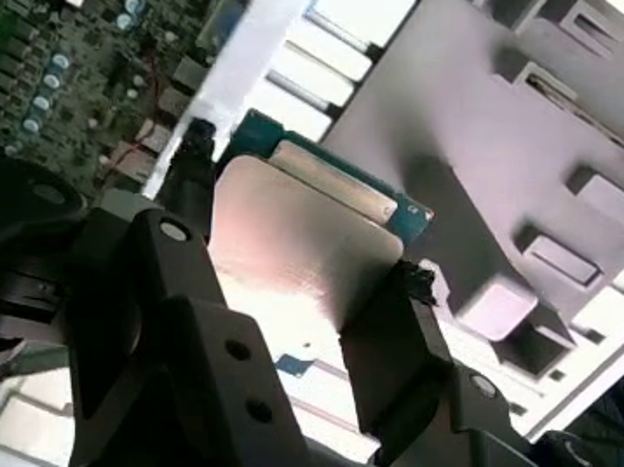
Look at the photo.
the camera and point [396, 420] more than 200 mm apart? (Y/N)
N
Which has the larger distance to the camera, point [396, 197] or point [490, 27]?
point [490, 27]
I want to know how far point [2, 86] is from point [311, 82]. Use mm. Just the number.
171
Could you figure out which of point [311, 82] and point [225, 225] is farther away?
point [311, 82]
